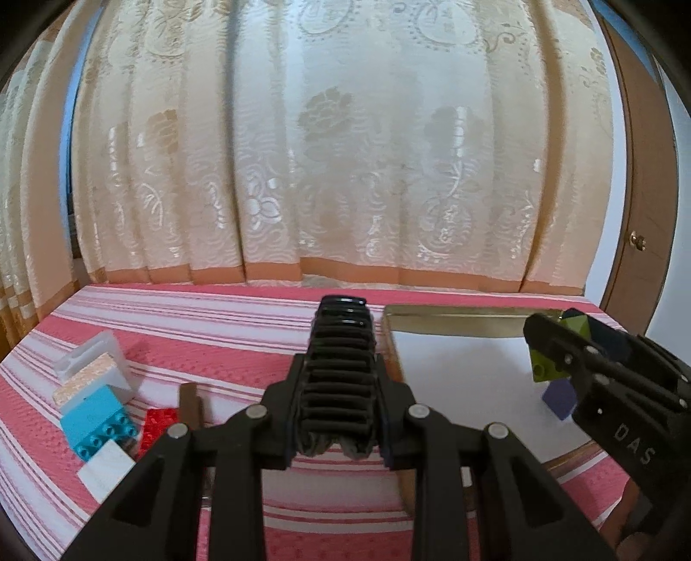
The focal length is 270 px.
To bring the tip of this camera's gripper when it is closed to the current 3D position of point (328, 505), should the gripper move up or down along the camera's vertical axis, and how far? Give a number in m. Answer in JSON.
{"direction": "down", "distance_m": 0.099}

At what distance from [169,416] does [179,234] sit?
31.3 cm

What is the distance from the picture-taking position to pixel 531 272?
420mm

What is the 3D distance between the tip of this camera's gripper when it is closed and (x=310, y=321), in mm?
200

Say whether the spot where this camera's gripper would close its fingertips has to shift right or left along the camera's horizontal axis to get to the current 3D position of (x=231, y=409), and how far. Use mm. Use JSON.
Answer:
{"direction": "left", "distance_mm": 88}

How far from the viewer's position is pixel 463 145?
0.31m

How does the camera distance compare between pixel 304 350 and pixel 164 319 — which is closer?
pixel 304 350

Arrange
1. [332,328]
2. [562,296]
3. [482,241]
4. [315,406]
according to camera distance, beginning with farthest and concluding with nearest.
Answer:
1. [562,296]
2. [482,241]
3. [332,328]
4. [315,406]

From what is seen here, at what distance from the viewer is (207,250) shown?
1.226 feet

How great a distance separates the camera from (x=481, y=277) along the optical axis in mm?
431

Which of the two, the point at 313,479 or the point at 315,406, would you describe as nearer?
the point at 315,406

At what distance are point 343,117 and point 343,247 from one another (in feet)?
0.65

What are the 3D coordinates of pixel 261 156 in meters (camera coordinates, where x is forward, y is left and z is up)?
(0.299, 0.099, 0.180)

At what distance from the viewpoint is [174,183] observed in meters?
0.33

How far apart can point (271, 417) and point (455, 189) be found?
1.290 ft

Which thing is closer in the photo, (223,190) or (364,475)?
(364,475)

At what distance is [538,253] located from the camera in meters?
0.40

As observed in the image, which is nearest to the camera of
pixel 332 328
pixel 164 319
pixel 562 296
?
pixel 332 328

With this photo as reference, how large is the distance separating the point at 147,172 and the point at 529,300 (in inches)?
28.29

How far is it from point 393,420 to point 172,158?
1.449 ft

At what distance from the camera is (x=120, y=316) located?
291mm

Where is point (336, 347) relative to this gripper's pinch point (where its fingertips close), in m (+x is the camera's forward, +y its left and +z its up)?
(-0.032, 0.000, 0.015)

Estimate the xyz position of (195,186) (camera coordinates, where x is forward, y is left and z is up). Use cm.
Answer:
(31.7, 20.5, 15.7)

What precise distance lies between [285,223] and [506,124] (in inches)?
15.99

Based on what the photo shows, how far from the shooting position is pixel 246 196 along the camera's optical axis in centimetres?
33.0

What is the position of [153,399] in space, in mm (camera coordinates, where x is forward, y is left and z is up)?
(184, 169, -95)

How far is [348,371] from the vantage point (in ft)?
0.29
